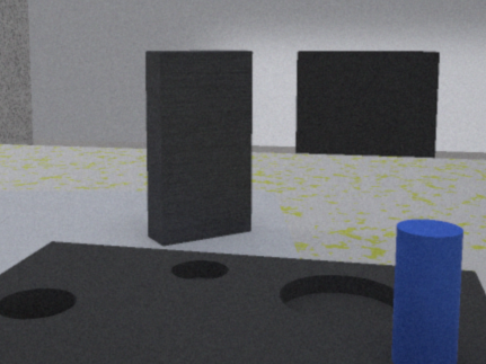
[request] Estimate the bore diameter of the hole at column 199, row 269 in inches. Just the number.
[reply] 0.6
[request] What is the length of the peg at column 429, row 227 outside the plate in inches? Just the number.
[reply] 1.0
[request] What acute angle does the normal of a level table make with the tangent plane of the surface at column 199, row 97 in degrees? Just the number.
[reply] 0
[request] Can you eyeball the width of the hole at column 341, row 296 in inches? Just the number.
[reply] 1.1
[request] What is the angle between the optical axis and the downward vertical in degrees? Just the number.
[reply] 78
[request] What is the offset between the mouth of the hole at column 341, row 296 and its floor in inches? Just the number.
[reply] 0.2
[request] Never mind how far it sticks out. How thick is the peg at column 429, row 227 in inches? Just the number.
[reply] 0.4
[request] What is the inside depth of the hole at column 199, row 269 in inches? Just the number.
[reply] 0.2
